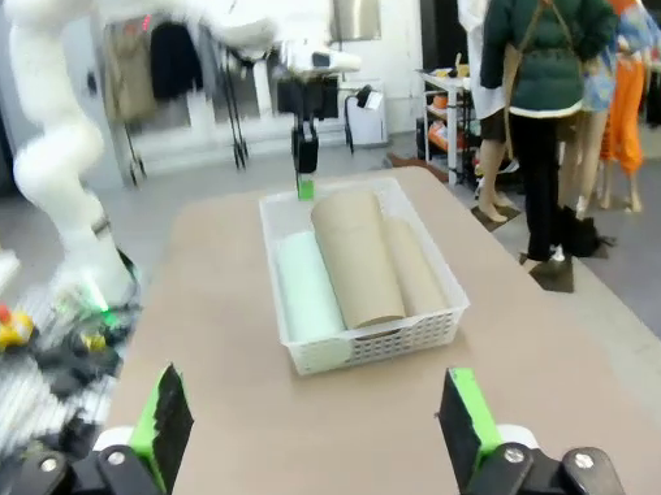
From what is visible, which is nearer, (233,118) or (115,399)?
(115,399)

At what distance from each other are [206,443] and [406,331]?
25.0cm

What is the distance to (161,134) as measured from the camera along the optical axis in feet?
12.898

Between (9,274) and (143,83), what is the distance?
2.998 m

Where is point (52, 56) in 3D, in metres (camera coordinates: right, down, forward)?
(-0.510, -0.354, 0.716)

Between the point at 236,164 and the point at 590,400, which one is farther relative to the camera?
the point at 236,164

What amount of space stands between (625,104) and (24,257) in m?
4.012

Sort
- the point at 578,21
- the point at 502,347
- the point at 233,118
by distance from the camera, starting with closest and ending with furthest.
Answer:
the point at 502,347 < the point at 578,21 < the point at 233,118

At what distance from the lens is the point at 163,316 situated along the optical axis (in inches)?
26.58

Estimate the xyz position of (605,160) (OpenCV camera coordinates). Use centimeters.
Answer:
(173.0, -53.7, 258.2)

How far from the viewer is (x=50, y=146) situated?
764 mm

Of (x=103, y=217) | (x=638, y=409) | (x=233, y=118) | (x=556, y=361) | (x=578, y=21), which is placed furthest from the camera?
(x=233, y=118)

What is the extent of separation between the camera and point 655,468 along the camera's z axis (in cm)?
33.9

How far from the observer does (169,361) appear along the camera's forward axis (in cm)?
58.2

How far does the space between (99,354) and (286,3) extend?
0.695m

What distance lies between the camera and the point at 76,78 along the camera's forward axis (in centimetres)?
337.3

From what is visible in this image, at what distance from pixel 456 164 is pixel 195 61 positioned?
222.6 centimetres

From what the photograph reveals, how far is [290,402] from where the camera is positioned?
1.652 ft

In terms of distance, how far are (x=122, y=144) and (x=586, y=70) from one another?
140.48 inches

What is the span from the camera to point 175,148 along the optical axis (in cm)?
399.4

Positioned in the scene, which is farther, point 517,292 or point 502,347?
point 517,292

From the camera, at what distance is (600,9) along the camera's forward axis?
5.121 ft

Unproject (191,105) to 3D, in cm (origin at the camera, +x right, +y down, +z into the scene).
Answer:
(-118.5, -121.9, 381.3)
